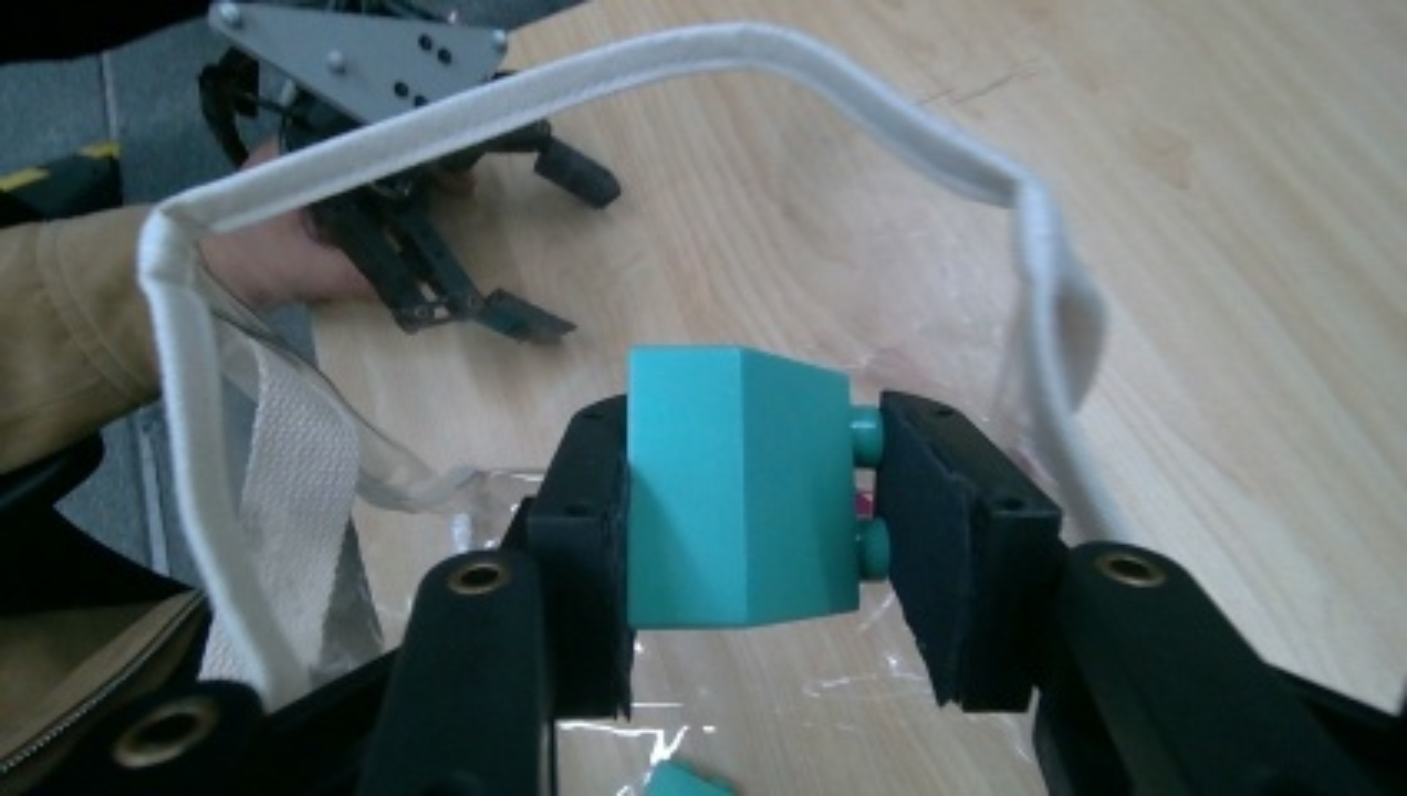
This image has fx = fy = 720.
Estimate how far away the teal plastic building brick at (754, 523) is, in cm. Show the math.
Actual size ~ 3.1 cm
Opposite edges: (754, 353), (754, 625)
Size in pixels = 625 - 353 = 272 px
Distance = focal length * actual size / size in pixels = 720 * 3.1 / 272 = 8.2 cm
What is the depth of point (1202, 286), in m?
0.319
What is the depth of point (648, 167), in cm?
37.5
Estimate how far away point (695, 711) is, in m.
0.279
